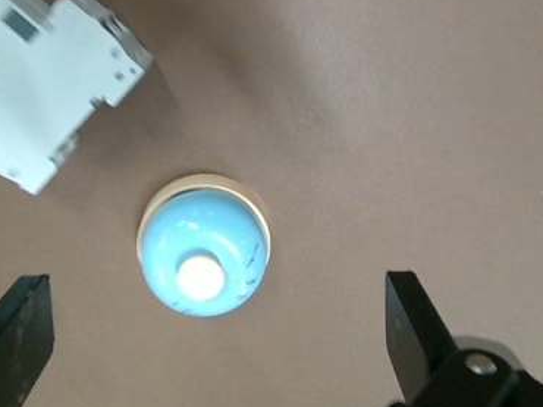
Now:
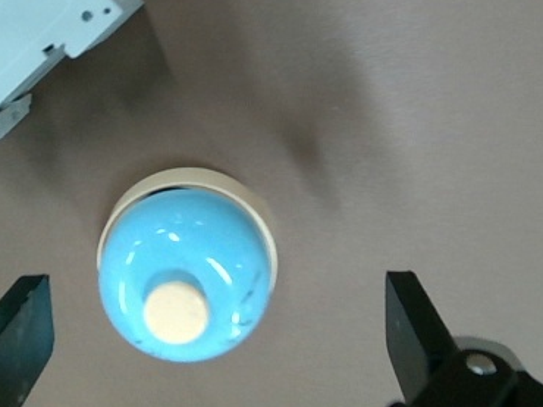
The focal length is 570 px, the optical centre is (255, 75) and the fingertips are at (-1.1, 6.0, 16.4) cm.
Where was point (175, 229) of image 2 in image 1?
[193, 220]
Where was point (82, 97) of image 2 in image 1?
[115, 130]
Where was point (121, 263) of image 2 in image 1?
[156, 248]
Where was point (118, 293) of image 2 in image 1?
[156, 269]
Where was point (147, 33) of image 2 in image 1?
[159, 78]
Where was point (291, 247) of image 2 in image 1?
[280, 225]
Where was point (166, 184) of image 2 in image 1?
[183, 188]
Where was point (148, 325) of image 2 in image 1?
[181, 290]
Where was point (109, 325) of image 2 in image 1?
[151, 293]
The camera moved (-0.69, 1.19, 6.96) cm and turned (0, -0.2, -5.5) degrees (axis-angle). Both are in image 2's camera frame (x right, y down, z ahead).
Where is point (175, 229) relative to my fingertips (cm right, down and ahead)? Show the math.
Match in image 1: (193, 220)
Lens distortion: small
Without the rotation = (193, 220) rotated by (0, 0.2, 5.5) degrees = (181, 213)
Parallax in y = 213 - 229 = -16 px
Pixels from centre = 213 - 75 = 138 px
Depth = (focal length * move down - pixels from centre * move ahead) / parallax = (570 * 1.19 - 138 * 6.96) / (-16) = (678.3 - 960.48) / (-16) = -282.18 / (-16) = 17.6 cm
Right of the camera = (x - centre x) * depth / focal length = (175 - 255) * 17.6 / 570 = -2.5 cm
Down from the camera = (y - centre y) * depth / focal length = (229 - 75) * 17.6 / 570 = 4.8 cm
From the fingertips = (right, down, depth) - fingertips = (-2.5, 4.8, 17.6) - (-1.1, 6.0, 16.4) = (-1.4, -1.2, 1.2) cm
Would the fingertips close on that exact spot? maybe
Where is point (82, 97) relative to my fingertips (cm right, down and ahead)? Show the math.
Match in image 1: (115, 130)
Lens distortion: small
Without the rotation = (115, 130) rotated by (0, 0.2, 5.5) degrees = (112, 116)
Parallax in x = 112 - 82 = 30 px
Pixels from centre = 112 - 255 = -143 px
Depth = (focal length * move right - pixels from centre * move ahead) / parallax = (570 * (-0.69) - (-143) * 6.96) / 30 = (-393.3 - (-995.28)) / 30 = 601.98 / 30 = 20.1 cm
Right of the camera = (x - centre x) * depth / focal length = (82 - 255) * 20.1 / 570 = -6.1 cm
Down from the camera = (y - centre y) * depth / focal length = (97 - 75) * 20.1 / 570 = 0.8 cm
From the fingertips = (right, down, depth) - fingertips = (-6.1, 0.8, 20.1) - (-1.1, 6.0, 16.4) = (-5.0, -5.2, 3.7) cm
Would the fingertips close on that exact spot? no
